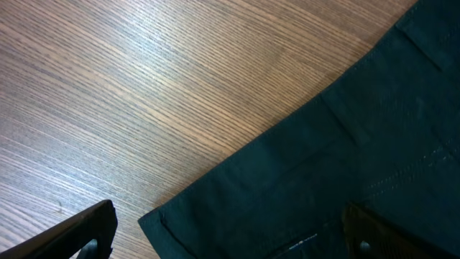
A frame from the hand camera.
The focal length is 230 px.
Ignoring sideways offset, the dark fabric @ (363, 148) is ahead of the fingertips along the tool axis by 3.7 in.
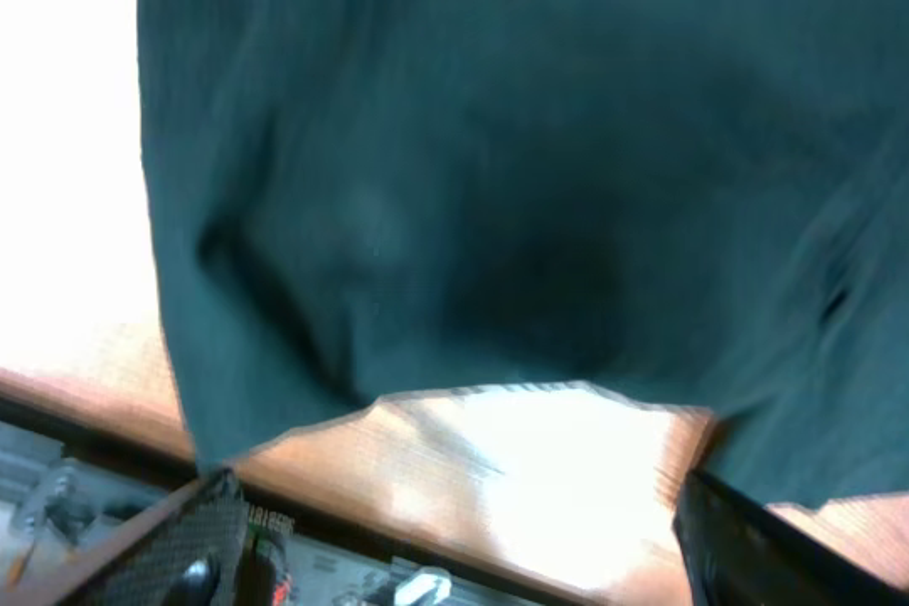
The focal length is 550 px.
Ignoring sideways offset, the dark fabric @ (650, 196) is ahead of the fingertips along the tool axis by 6.5 in.
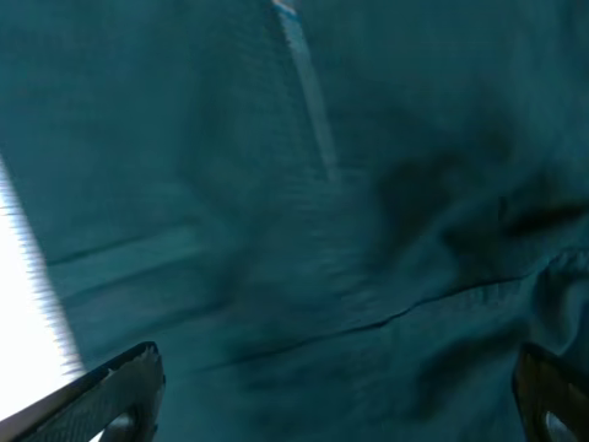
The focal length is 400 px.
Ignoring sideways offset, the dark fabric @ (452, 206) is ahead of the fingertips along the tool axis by 3.2 in.
